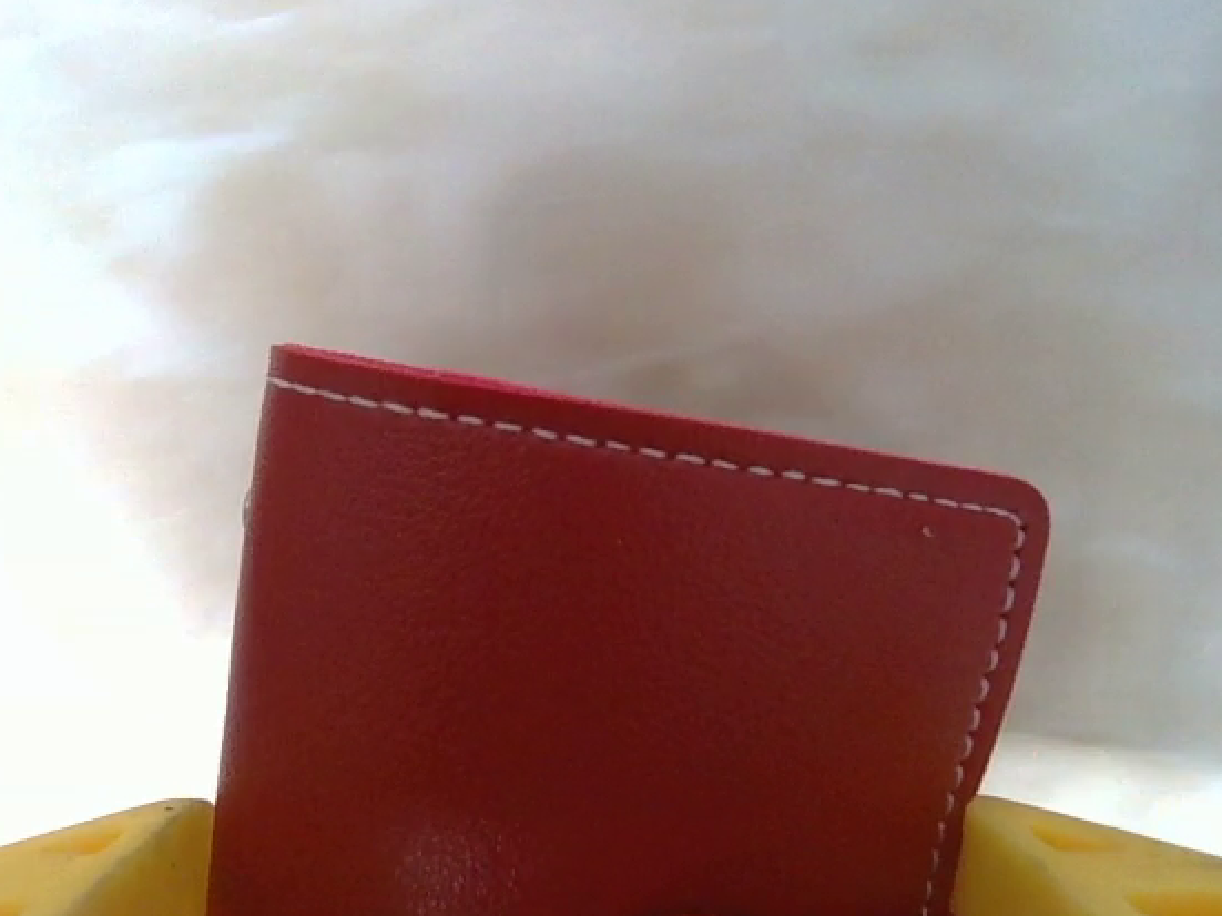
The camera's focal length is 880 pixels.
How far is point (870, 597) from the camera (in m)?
0.080
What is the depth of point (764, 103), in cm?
9.4
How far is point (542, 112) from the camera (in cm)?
9.7
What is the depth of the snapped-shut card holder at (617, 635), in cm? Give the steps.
Actual size ≈ 7.3 cm
Opposite edges: (228, 686), (971, 800)
Apparent size = √((971 - 228)² + (800 - 686)²) = 752 px
Depth = focal length · actual size / apparent size = 880 · 7.3 / 752 = 8.5 cm
